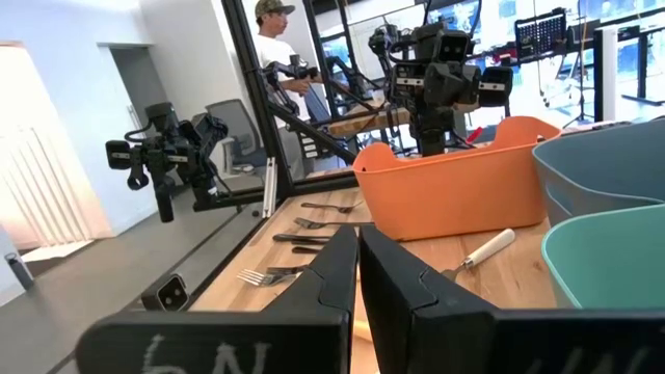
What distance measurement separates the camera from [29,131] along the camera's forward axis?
3265 millimetres

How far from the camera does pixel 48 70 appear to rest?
319.1cm

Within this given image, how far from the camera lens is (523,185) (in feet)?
1.364

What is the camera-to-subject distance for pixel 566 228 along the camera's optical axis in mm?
219

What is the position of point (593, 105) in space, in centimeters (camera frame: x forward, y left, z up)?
(330.1, -259.2, 77.8)

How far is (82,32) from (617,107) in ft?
17.848

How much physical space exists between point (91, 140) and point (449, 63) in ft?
13.123

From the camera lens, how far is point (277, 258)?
1.778 feet

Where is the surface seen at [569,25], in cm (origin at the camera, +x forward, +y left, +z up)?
(358.4, -255.9, 170.2)

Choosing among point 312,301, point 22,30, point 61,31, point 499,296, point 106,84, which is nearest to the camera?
point 312,301

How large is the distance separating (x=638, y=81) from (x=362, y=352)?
4782mm

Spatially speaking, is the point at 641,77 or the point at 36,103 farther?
the point at 641,77

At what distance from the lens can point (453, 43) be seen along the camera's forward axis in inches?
20.97

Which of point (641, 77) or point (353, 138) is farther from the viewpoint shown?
point (641, 77)

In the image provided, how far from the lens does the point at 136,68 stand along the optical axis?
403.9 centimetres

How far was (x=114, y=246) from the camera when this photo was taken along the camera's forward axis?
3.446m

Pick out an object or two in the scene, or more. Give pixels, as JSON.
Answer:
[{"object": "person", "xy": [275, 47]}]

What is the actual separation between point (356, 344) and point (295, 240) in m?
0.281
